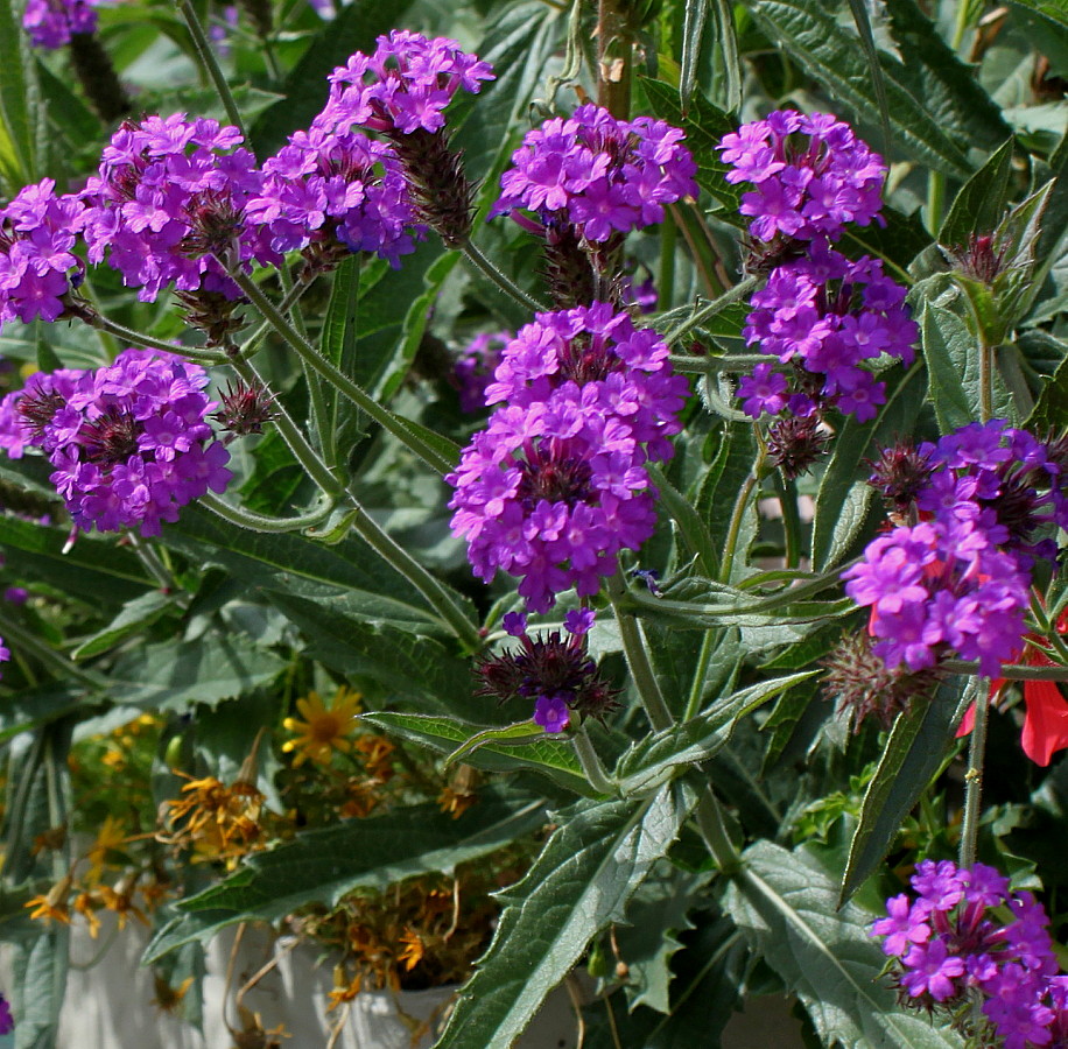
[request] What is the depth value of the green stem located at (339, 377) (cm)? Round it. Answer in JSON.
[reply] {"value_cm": 38}
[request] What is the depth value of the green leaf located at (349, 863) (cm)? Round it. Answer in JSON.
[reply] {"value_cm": 46}
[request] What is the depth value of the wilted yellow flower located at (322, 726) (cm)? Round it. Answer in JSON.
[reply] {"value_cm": 51}
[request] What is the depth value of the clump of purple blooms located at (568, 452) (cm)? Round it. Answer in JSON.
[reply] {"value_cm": 33}
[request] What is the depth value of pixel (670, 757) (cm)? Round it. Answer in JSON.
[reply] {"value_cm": 39}
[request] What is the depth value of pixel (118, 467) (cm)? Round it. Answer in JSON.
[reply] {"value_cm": 37}
